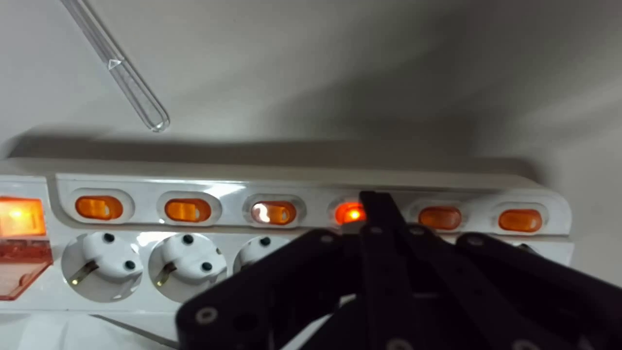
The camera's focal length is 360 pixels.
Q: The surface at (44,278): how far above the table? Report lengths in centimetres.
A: It's 3.7 cm up.
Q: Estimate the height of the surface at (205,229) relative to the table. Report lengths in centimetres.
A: It's 3.3 cm up.
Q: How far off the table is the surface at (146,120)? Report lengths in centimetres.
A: Its height is 0.0 cm.
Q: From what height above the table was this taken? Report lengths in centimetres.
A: The camera is at 19.9 cm.
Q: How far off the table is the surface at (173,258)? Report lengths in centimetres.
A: It's 2.2 cm up.
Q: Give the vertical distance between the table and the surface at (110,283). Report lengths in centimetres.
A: It's 2.2 cm up.
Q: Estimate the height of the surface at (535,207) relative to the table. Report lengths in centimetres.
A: Its height is 3.6 cm.
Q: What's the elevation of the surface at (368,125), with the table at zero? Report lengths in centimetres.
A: It's 0.0 cm up.
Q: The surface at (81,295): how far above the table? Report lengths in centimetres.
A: It's 3.5 cm up.
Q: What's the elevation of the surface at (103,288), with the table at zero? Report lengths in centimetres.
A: It's 2.6 cm up.
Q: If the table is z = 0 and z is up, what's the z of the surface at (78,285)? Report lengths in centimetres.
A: It's 3.2 cm up.
